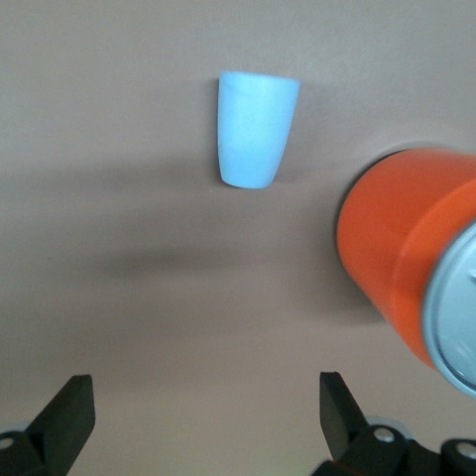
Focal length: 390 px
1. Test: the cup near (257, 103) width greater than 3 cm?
Yes.
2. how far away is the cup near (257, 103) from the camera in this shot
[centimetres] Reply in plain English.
In this image, the depth of the cup near (257, 103) is roughly 33.9 cm.
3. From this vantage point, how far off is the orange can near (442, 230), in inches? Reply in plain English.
The distance between the lens and the orange can near (442, 230) is 10.2 in.
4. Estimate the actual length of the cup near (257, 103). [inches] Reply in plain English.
The span of the cup near (257, 103) along its longest direction is 4.1 in.
